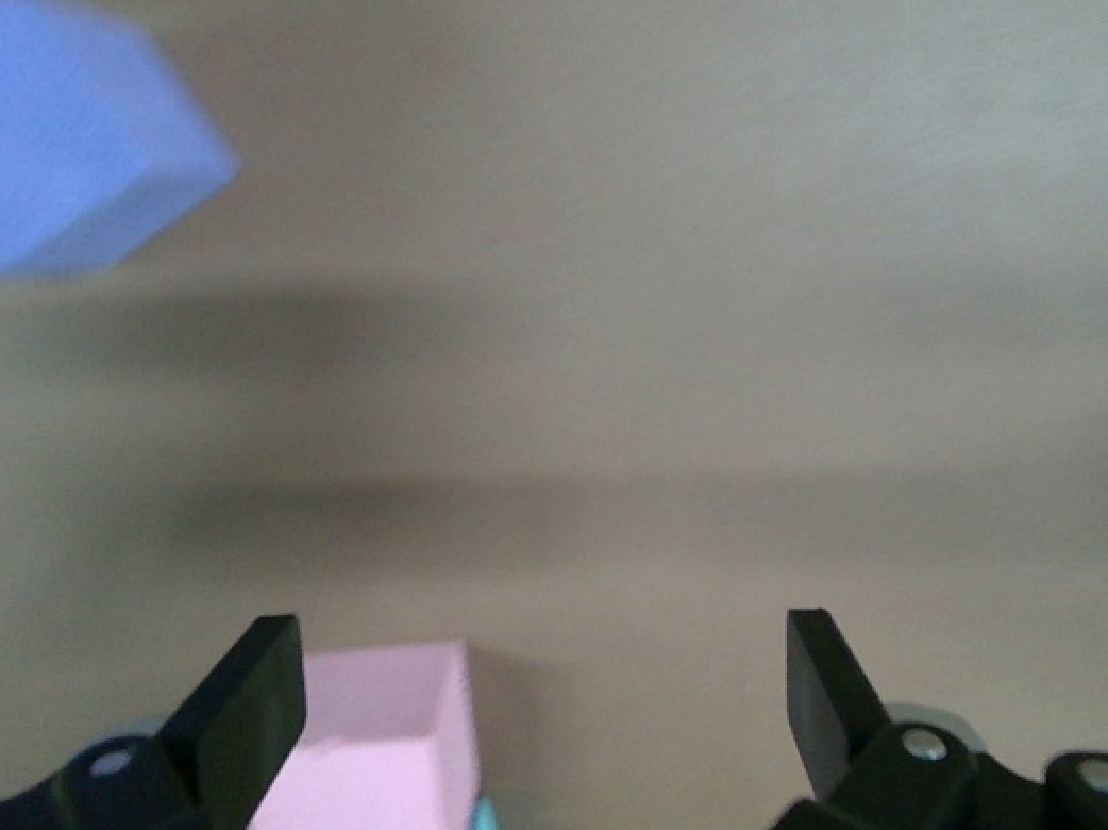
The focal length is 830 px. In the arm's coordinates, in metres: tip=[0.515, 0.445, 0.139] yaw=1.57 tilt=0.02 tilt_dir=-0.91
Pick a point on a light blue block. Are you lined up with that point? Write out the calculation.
Light blue block: at (66, 143)
Spot straight below the gripper: (575, 437)
Error right in the image ≈ -0.137 m
Error up in the image ≈ 0.103 m
Image right, in the arm's axes = (cos(yaw), sin(yaw)) = (cos(1.57), sin(1.57)) = (0.001, 1.000)
Image up, in the arm's axes = (-sin(yaw), cos(yaw)) = (-1.000, 0.001)
Move = error right · image right + error up · image up = -0.137 · (0.001, 1.000) + 0.103 · (-1.000, 0.001) = (-0.103, -0.137) m
Goal = tip + move = (0.515, 0.445) + (-0.103, -0.137) = (0.412, 0.308) m
Length of the move = √((-0.103)² + (-0.137)²) = 0.171 m
Lined up (within 0.02 m)? 0.171 ≥ 0.02, so no
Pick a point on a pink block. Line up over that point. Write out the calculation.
Pink block: at (381, 760)
Spot straight below the gripper: (575, 437)
Error right in the image ≈ -0.060 m
Error up in the image ≈ -0.088 m
Image right, in the arm's axes = (cos(yaw), sin(yaw)) = (cos(1.57), sin(1.57)) = (0.001, 1.000)
Image up, in the arm's axes = (-sin(yaw), cos(yaw)) = (-1.000, 0.001)
Move = error right · image right + error up · image up = -0.060 · (0.001, 1.000) + (-0.088) · (-1.000, 0.001) = (0.088, -0.060) m
Goal = tip + move = (0.515, 0.445) + (0.088, -0.060) = (0.603, 0.385) m
Length of the move = √(0.088² + (-0.060)²) = 0.107 m
Lined up to begin with (within 0.02 m)? 0.107 ≥ 0.02, so no
